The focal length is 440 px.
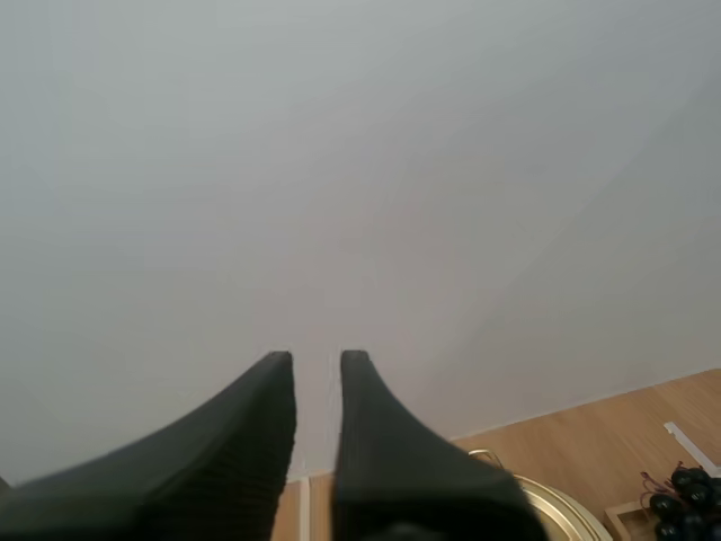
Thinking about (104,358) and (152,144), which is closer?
(152,144)

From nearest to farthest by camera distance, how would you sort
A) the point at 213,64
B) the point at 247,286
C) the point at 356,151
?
the point at 213,64
the point at 356,151
the point at 247,286

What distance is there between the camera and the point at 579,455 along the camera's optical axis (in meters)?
0.506

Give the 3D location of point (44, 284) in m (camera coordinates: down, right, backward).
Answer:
(0.015, -0.314, -0.420)

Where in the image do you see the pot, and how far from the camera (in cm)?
[563,513], 38.5 cm

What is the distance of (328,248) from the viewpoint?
43.4 cm

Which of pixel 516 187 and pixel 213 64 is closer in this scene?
pixel 213 64

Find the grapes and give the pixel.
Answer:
(687, 495)

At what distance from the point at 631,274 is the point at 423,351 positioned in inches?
9.76

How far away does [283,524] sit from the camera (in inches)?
20.73

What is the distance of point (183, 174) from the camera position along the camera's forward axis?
0.386m

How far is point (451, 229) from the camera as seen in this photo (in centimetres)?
43.9

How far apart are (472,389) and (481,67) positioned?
36.1 centimetres

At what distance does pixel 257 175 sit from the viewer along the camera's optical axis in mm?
393

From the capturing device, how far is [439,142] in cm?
39.9

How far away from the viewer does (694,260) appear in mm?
486

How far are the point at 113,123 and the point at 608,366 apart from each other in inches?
23.44

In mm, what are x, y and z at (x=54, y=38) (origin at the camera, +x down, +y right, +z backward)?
(-176, -239, -331)

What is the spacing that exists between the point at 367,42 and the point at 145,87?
184 mm
